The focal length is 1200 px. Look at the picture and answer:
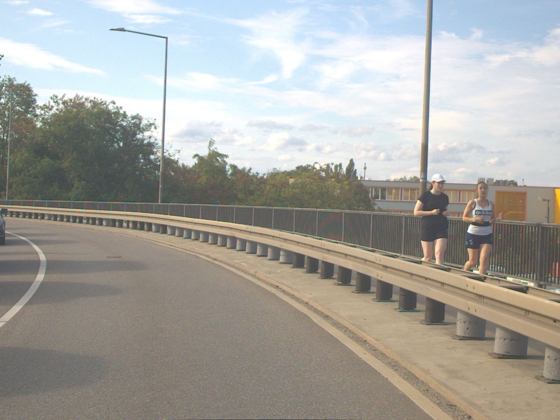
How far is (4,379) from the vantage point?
9789 millimetres

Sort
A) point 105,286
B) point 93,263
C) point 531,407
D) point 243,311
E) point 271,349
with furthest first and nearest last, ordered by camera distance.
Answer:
point 93,263
point 105,286
point 243,311
point 271,349
point 531,407

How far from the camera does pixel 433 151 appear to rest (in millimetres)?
24546

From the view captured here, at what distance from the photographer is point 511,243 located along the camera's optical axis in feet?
63.3

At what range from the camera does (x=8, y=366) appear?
1055cm

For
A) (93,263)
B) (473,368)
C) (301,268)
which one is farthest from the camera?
(93,263)

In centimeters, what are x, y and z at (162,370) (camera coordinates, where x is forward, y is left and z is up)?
(1036, 101, -138)

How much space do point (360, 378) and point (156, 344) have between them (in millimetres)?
2831

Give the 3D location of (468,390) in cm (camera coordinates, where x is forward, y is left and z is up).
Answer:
(887, -139, -132)

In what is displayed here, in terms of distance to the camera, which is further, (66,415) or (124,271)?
(124,271)

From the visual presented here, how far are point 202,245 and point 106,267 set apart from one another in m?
8.23

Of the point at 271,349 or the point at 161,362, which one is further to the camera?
the point at 271,349

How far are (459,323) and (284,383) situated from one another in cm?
394

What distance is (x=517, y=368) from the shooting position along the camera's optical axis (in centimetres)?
986

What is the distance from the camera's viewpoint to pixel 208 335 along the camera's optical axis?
12.7 meters

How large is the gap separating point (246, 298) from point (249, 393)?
26.6 ft

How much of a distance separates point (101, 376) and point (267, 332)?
10.9 feet

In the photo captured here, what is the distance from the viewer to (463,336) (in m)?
12.0

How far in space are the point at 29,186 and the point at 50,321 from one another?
66434 mm

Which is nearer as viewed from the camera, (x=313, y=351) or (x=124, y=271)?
(x=313, y=351)

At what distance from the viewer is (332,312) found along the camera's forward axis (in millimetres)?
15007

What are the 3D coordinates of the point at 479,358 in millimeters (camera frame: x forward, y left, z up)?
(10412, -1726, -1278)

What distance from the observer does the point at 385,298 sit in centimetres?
1620
